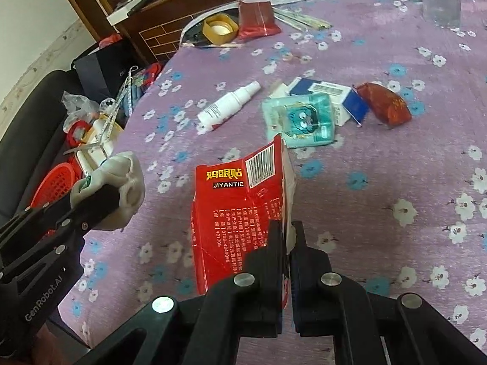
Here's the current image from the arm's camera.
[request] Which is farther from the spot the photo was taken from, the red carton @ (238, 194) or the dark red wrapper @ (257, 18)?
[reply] the dark red wrapper
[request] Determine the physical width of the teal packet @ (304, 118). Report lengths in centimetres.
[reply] 7.7 centimetres
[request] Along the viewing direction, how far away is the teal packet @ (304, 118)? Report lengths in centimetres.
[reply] 28.2 centimetres
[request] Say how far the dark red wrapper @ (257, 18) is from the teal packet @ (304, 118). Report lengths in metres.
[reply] 0.351 metres
